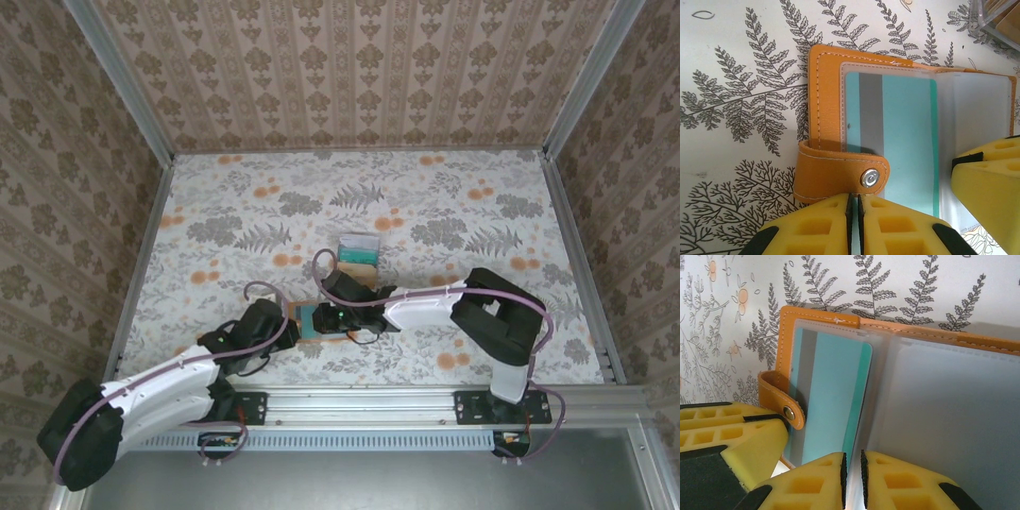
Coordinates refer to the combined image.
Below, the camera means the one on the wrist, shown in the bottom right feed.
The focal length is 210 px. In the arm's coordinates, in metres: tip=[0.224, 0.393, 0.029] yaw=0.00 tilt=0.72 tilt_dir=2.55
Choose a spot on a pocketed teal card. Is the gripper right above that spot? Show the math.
Pocketed teal card: at (834, 393)
Going straight down, the gripper lands at: (856, 459)
Error right in the picture ≈ -0.012 m
Error up in the picture ≈ 0.030 m
Picture right, in the arm's axes = (cos(yaw), sin(yaw)) = (cos(0.00), sin(0.00)) = (1.000, 0.000)
Picture up, in the arm's axes = (-sin(yaw), cos(yaw)) = (0.000, 1.000)
Move = error right * picture right + error up * picture up = -0.012 * (1.000, 0.000) + 0.030 * (0.000, 1.000) = (-0.012, 0.030) m
Goal = tip + move = (0.224, 0.393) + (-0.012, 0.030) = (0.212, 0.423) m
Length of the move = sqrt((-0.012)^2 + 0.030^2) = 0.032 m
Lined up (within 0.02 m)? 0.032 >= 0.02, so no
